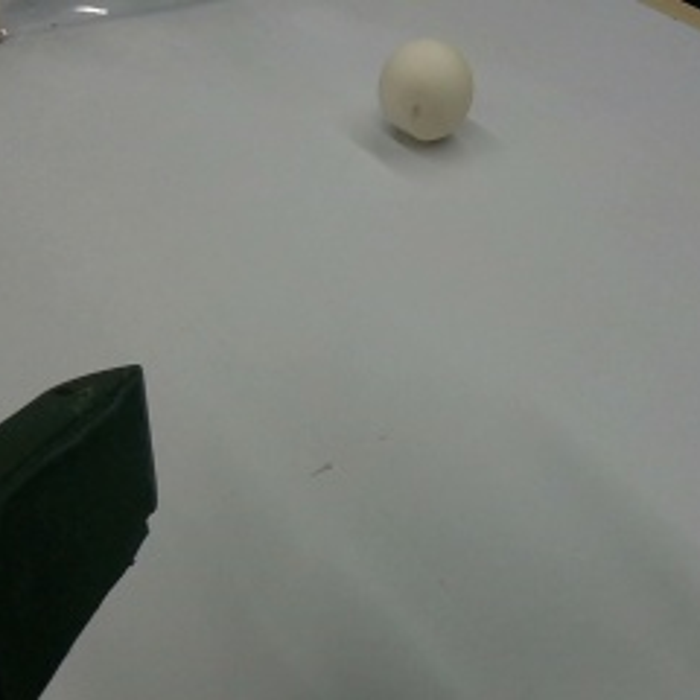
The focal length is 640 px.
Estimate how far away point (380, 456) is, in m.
0.171
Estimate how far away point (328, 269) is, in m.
0.215
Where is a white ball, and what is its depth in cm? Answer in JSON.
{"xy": [424, 77], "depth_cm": 24.8}
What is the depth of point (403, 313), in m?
0.206
